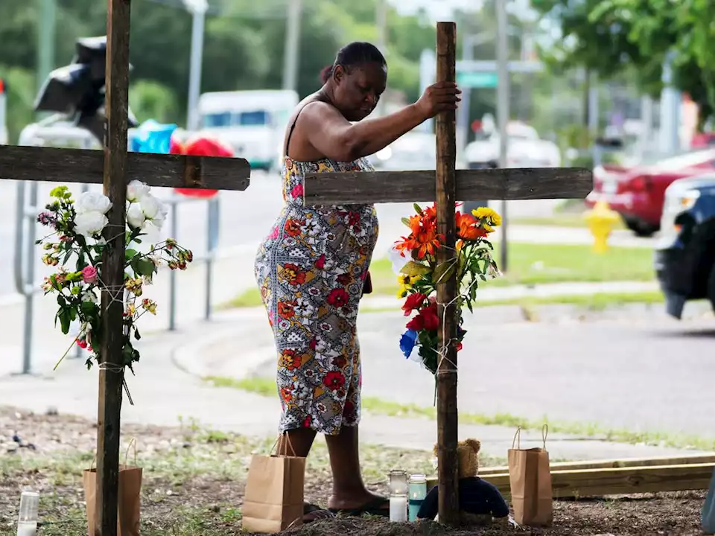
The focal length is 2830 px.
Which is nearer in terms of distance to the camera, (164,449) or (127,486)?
(127,486)

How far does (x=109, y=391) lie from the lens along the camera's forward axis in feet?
30.4

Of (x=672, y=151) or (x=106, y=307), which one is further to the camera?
(x=672, y=151)

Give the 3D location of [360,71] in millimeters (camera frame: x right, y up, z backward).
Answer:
(12, 707, -10201)

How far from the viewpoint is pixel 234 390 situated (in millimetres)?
18227

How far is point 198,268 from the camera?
34.4m

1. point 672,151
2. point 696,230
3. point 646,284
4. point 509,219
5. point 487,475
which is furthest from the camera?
point 672,151

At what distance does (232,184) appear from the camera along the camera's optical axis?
9.77 meters

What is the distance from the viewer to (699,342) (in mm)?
23485

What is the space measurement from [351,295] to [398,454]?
3.67 metres

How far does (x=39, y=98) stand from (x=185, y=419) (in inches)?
177

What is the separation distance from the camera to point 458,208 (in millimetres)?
9967

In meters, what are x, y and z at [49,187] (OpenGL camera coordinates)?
(-5.77, 1.51, -53.03)

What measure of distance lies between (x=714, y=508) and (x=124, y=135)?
2256mm

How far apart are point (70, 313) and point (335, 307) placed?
1.51 metres

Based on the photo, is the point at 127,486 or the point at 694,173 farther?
the point at 694,173

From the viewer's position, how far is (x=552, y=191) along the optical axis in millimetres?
9620

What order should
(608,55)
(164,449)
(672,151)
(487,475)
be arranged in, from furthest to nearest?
(672,151), (608,55), (164,449), (487,475)

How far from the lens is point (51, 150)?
9.27 m

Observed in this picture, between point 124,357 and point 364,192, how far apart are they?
100 centimetres

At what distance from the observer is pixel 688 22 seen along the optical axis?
32105 millimetres

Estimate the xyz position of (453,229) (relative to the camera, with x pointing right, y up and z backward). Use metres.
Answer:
(0.32, 0.13, -9.59)

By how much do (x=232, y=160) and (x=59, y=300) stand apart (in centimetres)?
84
